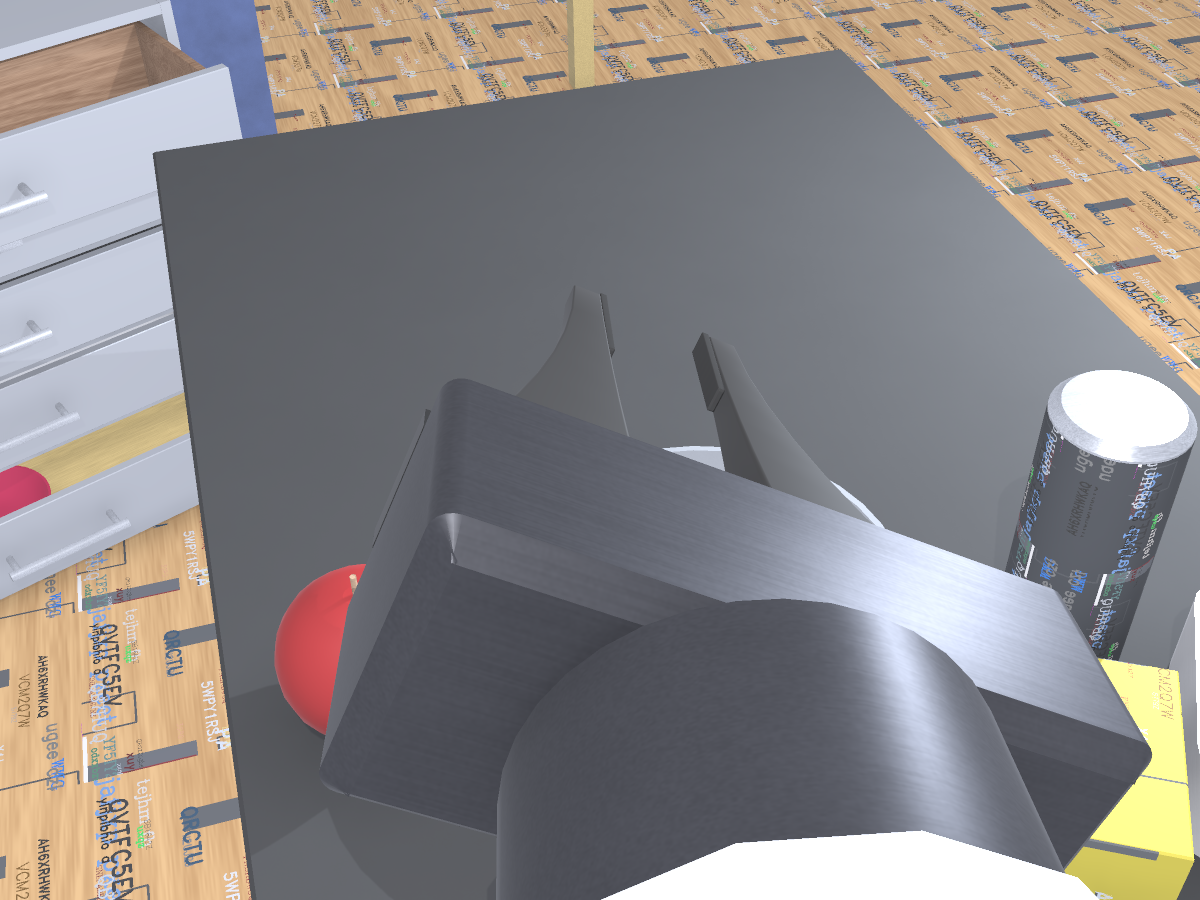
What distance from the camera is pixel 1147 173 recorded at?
2.28 m

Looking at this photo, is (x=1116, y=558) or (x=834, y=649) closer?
(x=834, y=649)

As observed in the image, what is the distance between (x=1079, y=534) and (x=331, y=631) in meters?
0.28

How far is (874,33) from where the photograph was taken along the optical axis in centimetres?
271.0

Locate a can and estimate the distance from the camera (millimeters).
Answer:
(1102, 497), 507 millimeters

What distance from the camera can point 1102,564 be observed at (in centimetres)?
52.7

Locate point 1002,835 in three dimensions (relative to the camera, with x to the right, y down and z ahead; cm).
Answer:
(3.7, 3.6, 12.9)

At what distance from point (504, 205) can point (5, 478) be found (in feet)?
3.45

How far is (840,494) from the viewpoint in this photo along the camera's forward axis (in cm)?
24.4

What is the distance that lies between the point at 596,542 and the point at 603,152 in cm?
80.5

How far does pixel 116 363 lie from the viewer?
158.8 cm

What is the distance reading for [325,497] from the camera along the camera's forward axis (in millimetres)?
678

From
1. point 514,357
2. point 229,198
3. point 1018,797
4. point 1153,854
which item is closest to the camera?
point 1018,797

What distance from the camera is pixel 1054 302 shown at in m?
0.80

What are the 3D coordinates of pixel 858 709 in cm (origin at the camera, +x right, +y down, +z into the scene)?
(2.6, 2.6, 13.8)

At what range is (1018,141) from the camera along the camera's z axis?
2372 millimetres

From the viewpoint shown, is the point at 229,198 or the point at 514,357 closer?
the point at 514,357

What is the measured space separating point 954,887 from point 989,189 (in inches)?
89.30
